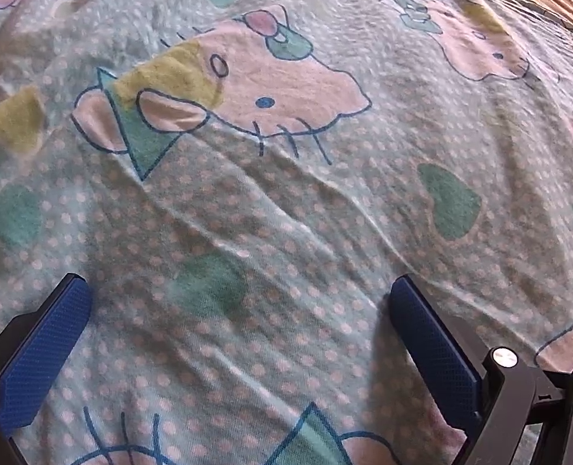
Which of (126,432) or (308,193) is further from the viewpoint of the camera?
(308,193)

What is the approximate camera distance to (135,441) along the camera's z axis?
7.1 centimetres

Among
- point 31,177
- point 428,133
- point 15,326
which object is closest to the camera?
point 15,326

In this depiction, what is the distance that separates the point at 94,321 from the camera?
8.4 cm

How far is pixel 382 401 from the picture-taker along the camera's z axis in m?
0.087

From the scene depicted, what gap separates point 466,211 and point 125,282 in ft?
0.375

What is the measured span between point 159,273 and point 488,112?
0.513ft

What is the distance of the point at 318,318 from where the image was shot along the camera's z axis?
3.71 inches

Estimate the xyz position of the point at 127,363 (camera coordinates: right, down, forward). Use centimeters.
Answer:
(-3.8, 3.4, 8.0)

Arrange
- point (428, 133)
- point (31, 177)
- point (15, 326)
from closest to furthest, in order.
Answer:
point (15, 326), point (31, 177), point (428, 133)

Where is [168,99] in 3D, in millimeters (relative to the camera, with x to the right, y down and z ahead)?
(-42, -48, 119)

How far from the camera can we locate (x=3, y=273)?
0.082 m

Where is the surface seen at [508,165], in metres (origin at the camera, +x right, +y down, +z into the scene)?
(0.096, -0.025, 0.132)

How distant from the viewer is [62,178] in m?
0.098

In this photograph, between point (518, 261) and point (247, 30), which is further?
point (247, 30)

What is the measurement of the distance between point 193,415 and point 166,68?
0.395 feet

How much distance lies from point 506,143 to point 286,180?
0.104 metres

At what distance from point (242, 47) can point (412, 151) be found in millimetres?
83

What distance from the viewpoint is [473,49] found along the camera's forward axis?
0.172 m

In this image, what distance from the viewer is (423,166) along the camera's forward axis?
128mm

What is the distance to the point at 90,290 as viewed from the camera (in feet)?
0.285

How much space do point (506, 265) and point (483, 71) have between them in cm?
11.2
